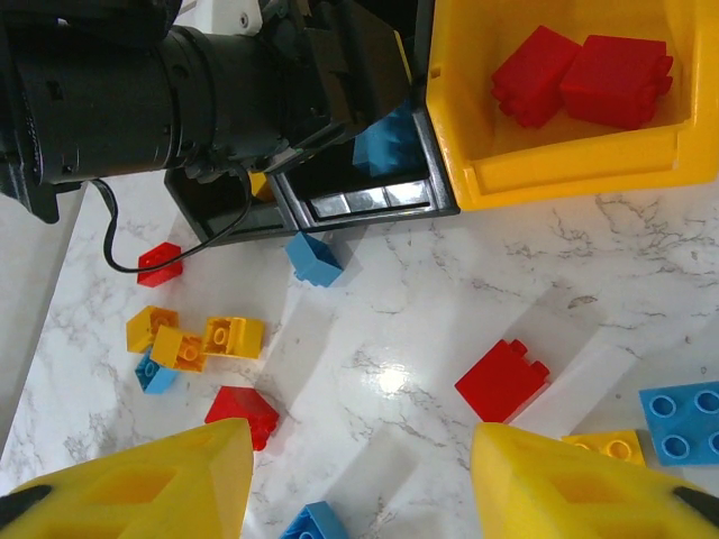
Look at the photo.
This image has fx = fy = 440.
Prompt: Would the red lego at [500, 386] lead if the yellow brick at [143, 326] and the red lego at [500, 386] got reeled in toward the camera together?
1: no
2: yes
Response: 2

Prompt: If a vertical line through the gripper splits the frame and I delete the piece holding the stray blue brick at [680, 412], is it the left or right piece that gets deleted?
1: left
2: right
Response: 2

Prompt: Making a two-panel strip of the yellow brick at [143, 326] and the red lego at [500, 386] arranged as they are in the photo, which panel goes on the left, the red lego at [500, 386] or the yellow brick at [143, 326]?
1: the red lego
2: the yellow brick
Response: 2

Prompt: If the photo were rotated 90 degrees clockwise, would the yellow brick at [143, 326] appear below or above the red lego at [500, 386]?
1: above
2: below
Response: 1

